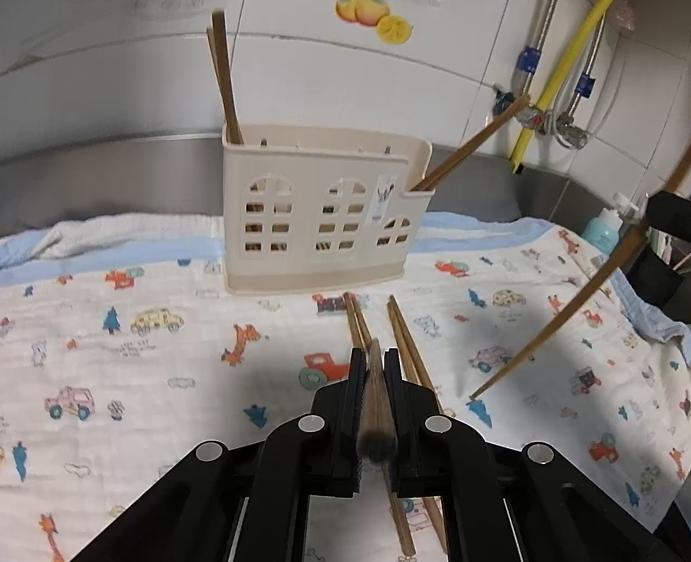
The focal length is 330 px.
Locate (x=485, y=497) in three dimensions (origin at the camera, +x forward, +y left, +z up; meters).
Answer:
(0.052, -0.027, -0.044)

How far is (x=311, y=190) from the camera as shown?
0.249 meters

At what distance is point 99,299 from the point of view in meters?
0.254

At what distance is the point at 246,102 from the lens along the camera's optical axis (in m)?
0.317

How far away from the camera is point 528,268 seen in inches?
17.27

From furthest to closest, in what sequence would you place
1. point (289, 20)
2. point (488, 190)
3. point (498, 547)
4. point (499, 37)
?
point (488, 190) → point (499, 37) → point (289, 20) → point (498, 547)

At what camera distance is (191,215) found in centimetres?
34.6

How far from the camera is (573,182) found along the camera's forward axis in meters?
0.539

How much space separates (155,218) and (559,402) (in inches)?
18.31

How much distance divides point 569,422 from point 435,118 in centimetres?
40.8

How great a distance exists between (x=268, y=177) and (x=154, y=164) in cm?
17.1

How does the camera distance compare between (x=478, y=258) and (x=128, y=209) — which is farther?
(x=478, y=258)

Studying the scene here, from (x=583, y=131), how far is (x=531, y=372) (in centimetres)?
40.2

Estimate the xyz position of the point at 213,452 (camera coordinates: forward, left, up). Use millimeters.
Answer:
(67, 32, -41)

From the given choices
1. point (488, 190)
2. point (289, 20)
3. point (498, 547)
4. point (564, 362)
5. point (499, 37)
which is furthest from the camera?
point (488, 190)

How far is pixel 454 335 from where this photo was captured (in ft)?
1.025

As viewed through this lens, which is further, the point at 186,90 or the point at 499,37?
the point at 499,37

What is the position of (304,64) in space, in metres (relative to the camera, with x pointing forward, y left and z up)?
(0.308, 0.051, 0.237)

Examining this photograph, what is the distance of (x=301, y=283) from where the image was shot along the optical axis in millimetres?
315

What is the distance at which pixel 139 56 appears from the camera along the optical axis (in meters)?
0.234

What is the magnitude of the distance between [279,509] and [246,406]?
0.183m

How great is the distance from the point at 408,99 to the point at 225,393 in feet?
1.272

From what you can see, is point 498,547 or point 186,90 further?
point 186,90
